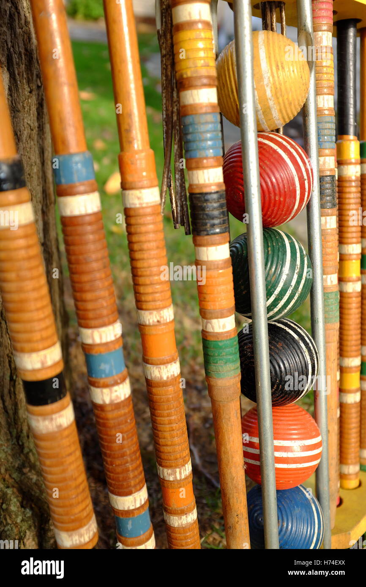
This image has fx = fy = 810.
- From this photo, how wide is the croquet ball at (268, 81)?
- 8 centimeters
- Looking at this picture, how long is the black rubber grip at (347, 76)?
- 12 centimeters
- Report the depth value at the black rubber grip at (347, 76).
- 82 centimeters
- Estimate the actual length of the white painted band on handle at (52, 421).
- 3 centimeters
- What's the distance between the white painted band on handle at (52, 421) and the black rubber grip at (347, 76)?
- 47 centimeters
- will need to grip the blue painted band on handle at (73, 168), how wide is it
- 3 centimeters
- Tell me the distance from the camera to the croquet ball at (268, 81).
- 66 centimeters
